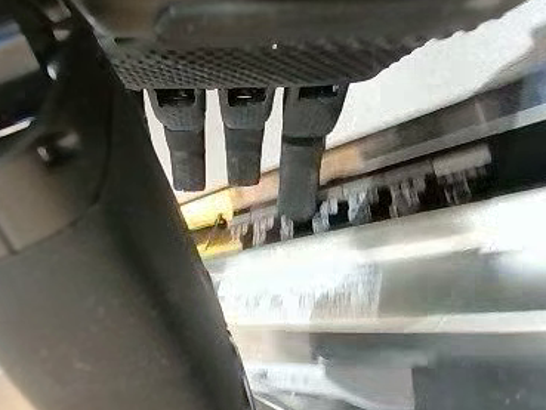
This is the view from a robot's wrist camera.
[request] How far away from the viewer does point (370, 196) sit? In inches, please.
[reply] 7.7 inches
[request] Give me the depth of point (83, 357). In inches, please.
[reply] 2.3 inches
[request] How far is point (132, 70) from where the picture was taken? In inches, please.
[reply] 3.1 inches
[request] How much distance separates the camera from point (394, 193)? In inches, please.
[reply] 7.4 inches
